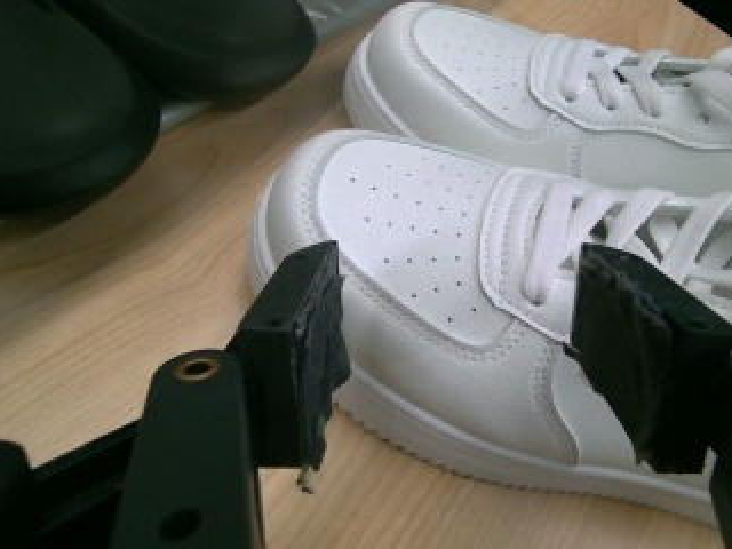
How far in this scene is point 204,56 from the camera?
20.2 centimetres

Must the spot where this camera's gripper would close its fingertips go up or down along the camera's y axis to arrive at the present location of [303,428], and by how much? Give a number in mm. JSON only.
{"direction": "down", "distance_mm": 22}

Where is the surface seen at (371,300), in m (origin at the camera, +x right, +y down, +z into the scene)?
(0.002, 0.008, 0.147)

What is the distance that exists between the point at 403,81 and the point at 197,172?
0.095m

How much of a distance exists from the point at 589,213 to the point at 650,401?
0.085m

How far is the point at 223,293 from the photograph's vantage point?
0.193m

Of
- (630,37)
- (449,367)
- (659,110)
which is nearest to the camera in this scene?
(449,367)

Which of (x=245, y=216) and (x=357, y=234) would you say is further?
(x=245, y=216)

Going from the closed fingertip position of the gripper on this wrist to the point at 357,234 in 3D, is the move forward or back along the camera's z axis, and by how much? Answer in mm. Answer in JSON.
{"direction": "forward", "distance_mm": 42}

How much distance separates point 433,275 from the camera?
14.6 cm

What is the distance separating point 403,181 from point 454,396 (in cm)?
6.9

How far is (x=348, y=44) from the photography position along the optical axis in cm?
28.4

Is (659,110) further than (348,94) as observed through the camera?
No

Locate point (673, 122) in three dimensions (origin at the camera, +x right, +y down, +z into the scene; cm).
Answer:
(11.4, -5.6, 17.3)

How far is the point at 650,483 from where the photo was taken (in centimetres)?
16.0

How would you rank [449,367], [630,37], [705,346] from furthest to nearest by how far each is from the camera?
[630,37] > [449,367] > [705,346]

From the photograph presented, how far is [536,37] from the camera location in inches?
8.38

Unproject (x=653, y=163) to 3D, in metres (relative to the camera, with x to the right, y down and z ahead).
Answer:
(0.107, -0.042, 0.176)

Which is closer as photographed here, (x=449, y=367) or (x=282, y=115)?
(x=449, y=367)

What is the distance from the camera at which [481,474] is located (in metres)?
0.171

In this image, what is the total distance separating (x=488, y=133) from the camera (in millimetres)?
194

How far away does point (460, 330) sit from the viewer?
0.142 meters

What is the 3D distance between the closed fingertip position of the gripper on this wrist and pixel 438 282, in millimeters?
35

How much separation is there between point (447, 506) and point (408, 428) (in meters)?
0.036

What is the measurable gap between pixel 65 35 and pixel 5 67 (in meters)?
0.025

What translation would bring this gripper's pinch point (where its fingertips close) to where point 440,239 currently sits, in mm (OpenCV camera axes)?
(3, -13, 40)
